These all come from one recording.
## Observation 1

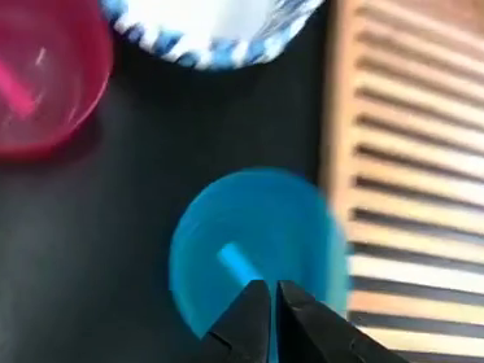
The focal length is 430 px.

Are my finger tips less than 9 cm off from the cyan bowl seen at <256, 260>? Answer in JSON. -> {"value": false}
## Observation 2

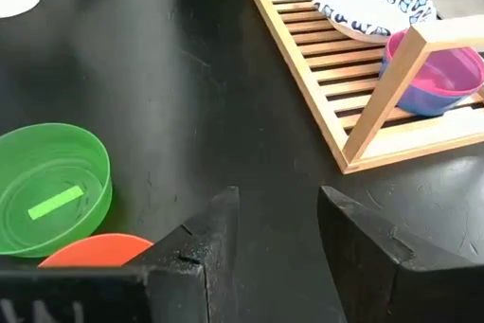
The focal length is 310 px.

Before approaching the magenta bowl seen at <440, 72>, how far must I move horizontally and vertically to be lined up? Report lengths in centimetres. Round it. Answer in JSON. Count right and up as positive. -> {"right_cm": 23, "up_cm": 1}
